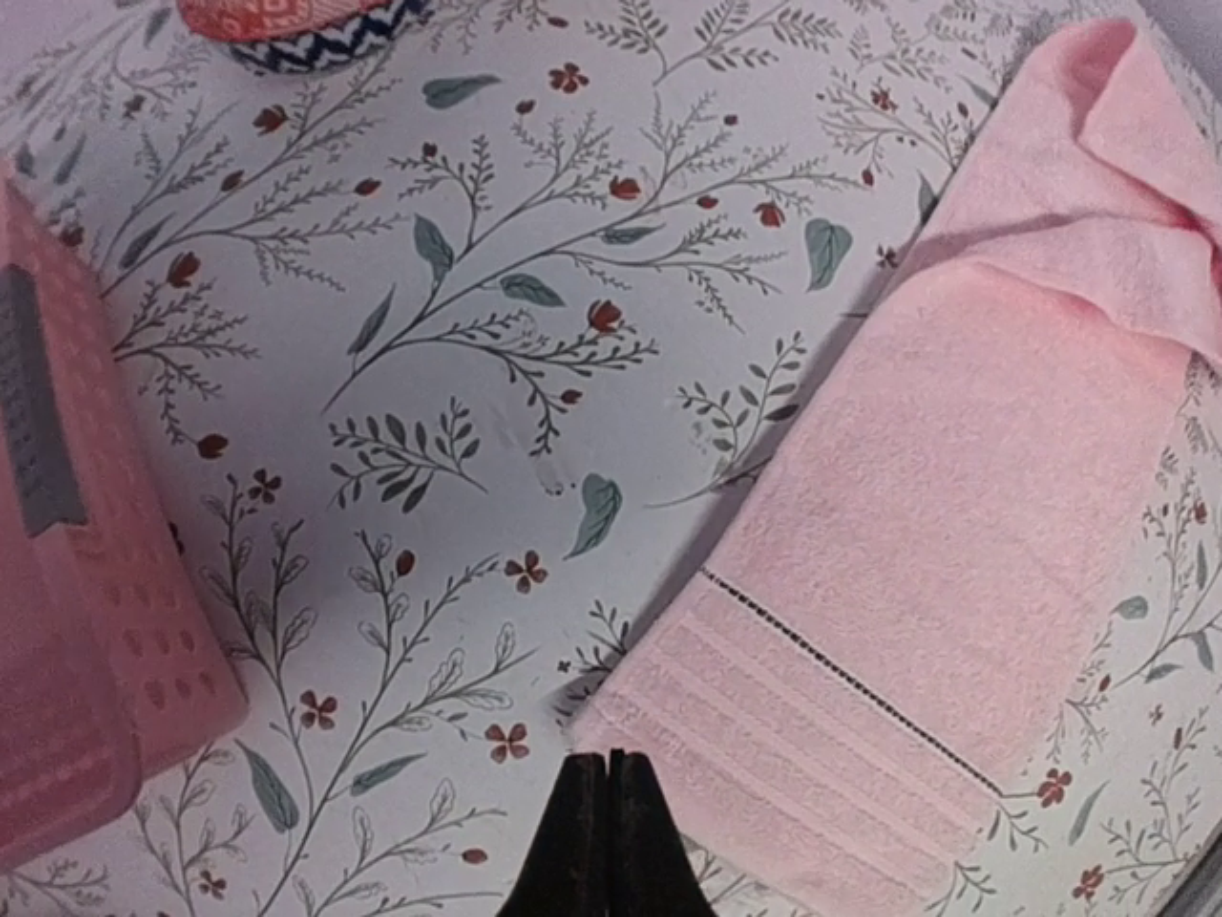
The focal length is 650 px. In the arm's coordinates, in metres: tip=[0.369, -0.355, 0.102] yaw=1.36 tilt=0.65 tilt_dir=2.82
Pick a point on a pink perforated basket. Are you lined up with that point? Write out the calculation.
Pink perforated basket: pixel (117, 677)
Going straight down, the gripper lands at: (579, 681)
Gap right in the picture ~ -0.111 m
Gap up in the picture ~ 0.004 m
Picture right, in the arm's axes = (cos(yaw), sin(yaw)) = (cos(1.36), sin(1.36)) = (0.209, 0.978)
Picture up, in the arm's axes = (-sin(yaw), cos(yaw)) = (-0.978, 0.209)
Move = gap right * picture right + gap up * picture up = -0.111 * (0.209, 0.978) + 0.004 * (-0.978, 0.209) = (-0.027, -0.108) m
Target = tip + move = (0.369, -0.355) + (-0.027, -0.108) = (0.342, -0.463) m
Length of the move = sqrt((-0.027)**2 + (-0.108)**2) = 0.111 m
Lined up (within 0.02 m)? 0.111 >= 0.02, so no
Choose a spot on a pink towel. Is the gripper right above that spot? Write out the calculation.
Pink towel: pixel (867, 658)
Going straight down, the gripper lands at: (579, 681)
Gap right in the picture ~ 0.097 m
Gap up in the picture ~ 0.003 m
Picture right, in the arm's axes = (cos(yaw), sin(yaw)) = (cos(1.36), sin(1.36)) = (0.209, 0.978)
Picture up, in the arm's axes = (-sin(yaw), cos(yaw)) = (-0.978, 0.209)
Move = gap right * picture right + gap up * picture up = 0.097 * (0.209, 0.978) + 0.003 * (-0.978, 0.209) = (0.017, 0.095) m
Target = tip + move = (0.369, -0.355) + (0.017, 0.095) = (0.386, -0.260) m
Length of the move = sqrt(0.017**2 + 0.095**2) = 0.097 m
Lined up (within 0.02 m)? 0.097 >= 0.02, so no
